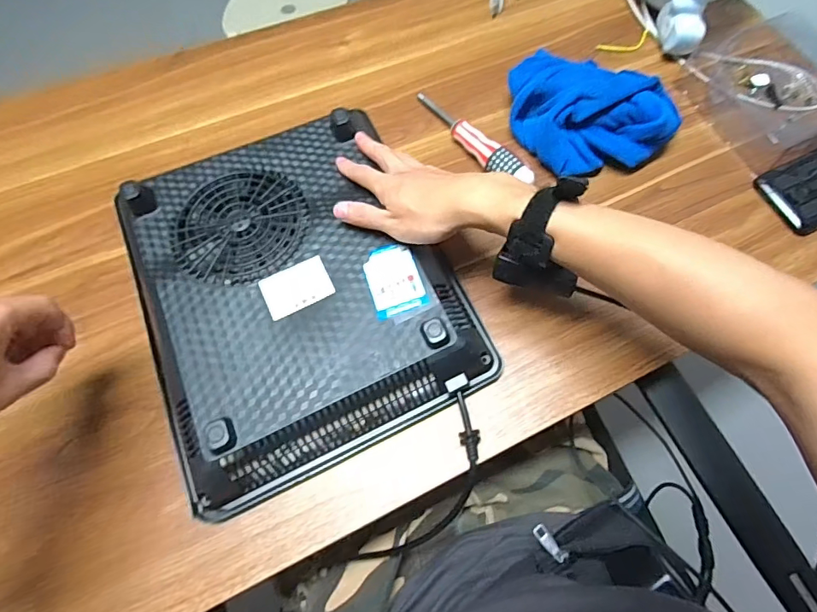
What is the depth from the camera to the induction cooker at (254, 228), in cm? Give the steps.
Edge pixels: (204, 159), (353, 455)
Actual size across the line of sight: about 30.3 cm
Apparent size = sqrt((353 - 204)^2 + (455 - 159)^2) = 331 px
Focal length: about 480 px
Depth = focal length * actual size / apparent size = 480 * 30.3 / 331 = 43.9 cm
